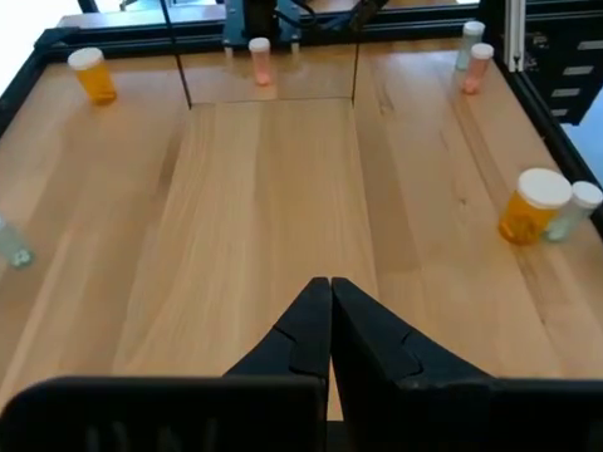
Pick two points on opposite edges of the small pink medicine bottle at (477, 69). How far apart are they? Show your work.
True size: about 6.3 cm
Edge pixels: (471, 93), (484, 45)
Apparent size = sqrt((484 - 471)^2 + (93 - 45)^2) = 50 px
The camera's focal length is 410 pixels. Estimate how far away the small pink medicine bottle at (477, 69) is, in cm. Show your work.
Depth = focal length * true size / apparent size = 410 * 6.3 / 50 = 51.7 cm
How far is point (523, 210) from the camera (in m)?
0.374
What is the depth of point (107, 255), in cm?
42.5
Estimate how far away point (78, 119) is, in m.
0.574
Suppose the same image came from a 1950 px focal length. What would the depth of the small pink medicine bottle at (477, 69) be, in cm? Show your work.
Depth = focal length * true size / apparent size = 1950 * 6.3 / 50 = 245.7 cm
